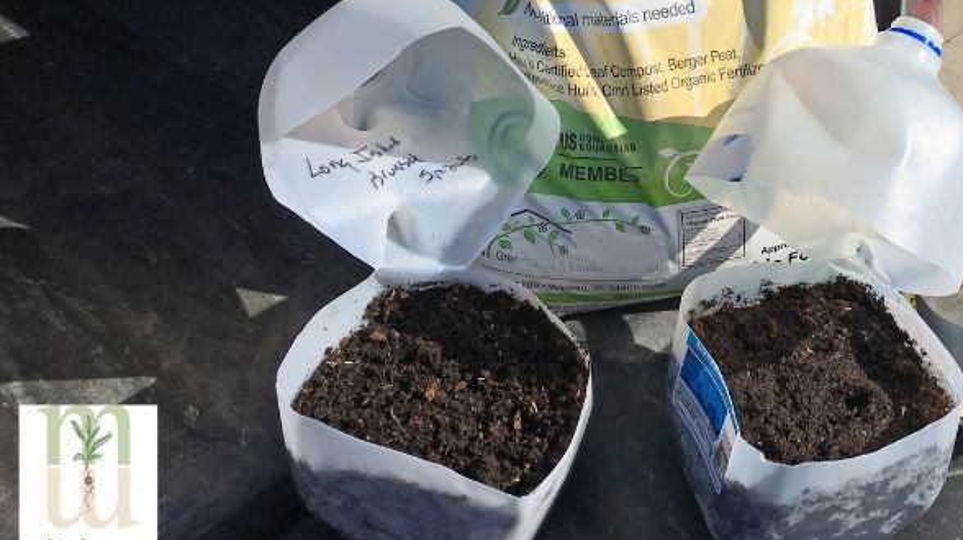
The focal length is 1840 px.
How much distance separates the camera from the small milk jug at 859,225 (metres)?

1.004 metres

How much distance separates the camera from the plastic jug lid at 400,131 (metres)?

1.021 metres

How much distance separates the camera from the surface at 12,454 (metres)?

1.007 metres

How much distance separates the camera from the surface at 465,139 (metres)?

1.028 metres

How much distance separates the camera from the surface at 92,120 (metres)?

1.251 metres

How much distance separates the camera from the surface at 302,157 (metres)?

0.970 metres

